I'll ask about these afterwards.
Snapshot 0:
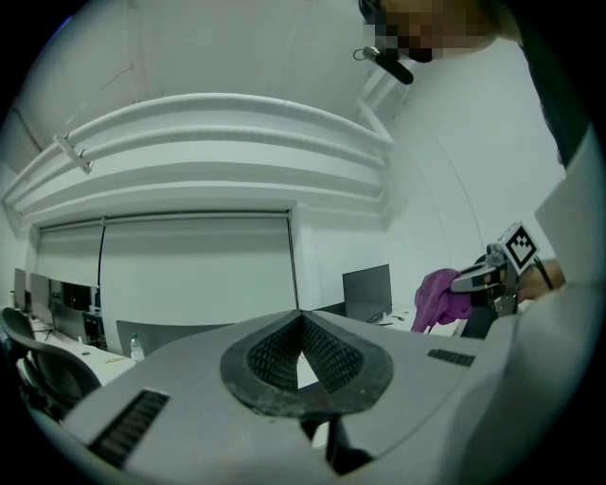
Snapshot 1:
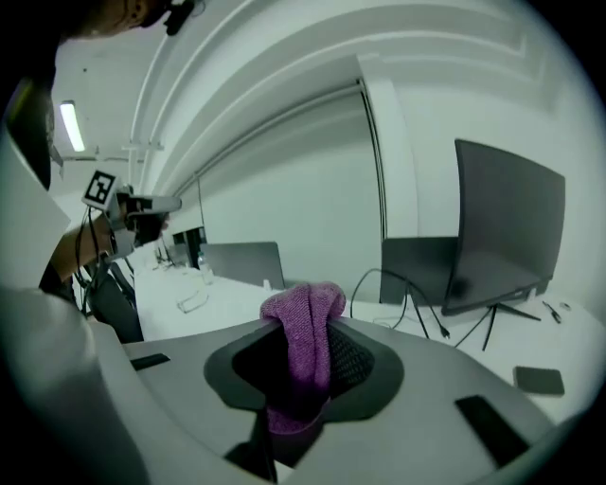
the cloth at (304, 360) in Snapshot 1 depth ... 81 mm.
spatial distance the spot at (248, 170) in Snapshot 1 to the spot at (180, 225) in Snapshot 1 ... 1876 mm.
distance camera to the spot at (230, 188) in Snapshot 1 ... 1114 mm.
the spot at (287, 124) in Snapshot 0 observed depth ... 1189 mm.
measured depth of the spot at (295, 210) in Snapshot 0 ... 1140 mm.
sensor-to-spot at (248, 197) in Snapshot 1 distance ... 1030 mm.
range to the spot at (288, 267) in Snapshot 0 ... 1152 mm.
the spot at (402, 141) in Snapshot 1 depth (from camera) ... 370 mm.
